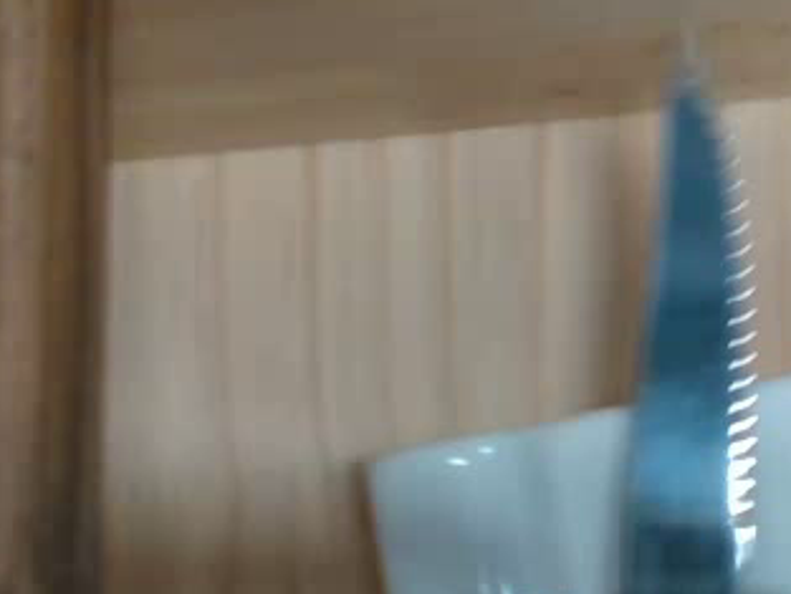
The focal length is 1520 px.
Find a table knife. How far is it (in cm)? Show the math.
Position in the image: (686, 380)
Edges: (626, 470), (752, 472)
Span in pixels = √((752 − 626)² + (472 − 470)²) = 126 px
Physical span ≈ 1.9 cm
Distance from the camera = focal length × physical span / span in pixels = 1520 × 1.9 / 126 = 22.9 cm
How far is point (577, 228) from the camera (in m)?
0.264
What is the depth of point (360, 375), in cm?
26.7
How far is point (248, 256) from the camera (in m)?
0.273
